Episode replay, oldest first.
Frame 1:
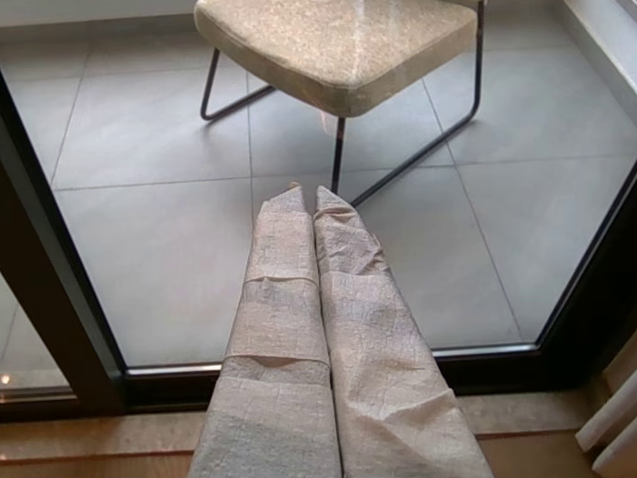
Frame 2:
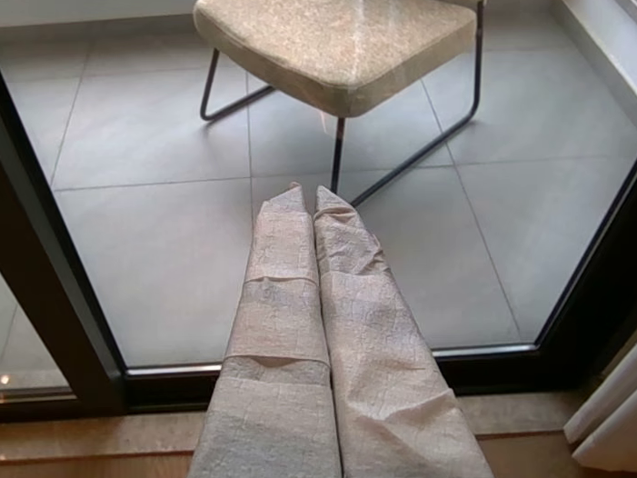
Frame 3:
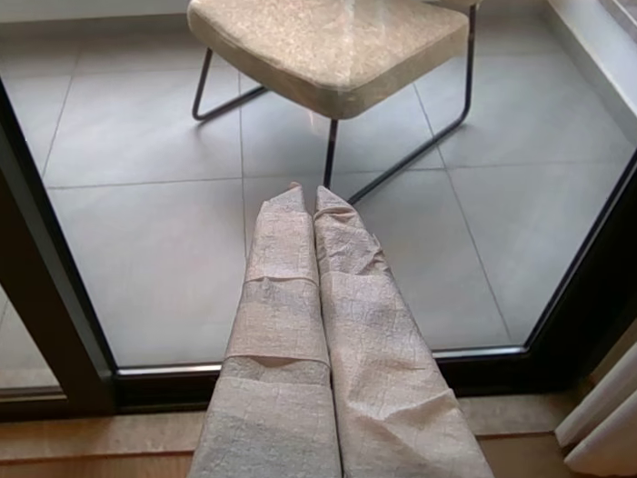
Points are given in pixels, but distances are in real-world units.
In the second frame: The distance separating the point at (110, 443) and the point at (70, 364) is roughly 8.4 in.
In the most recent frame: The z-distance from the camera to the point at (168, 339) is 48.3 in.
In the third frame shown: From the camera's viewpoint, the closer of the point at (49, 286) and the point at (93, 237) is the point at (49, 286).
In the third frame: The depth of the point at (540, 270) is 54.1 in.
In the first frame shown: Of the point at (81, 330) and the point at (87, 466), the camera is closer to the point at (81, 330).
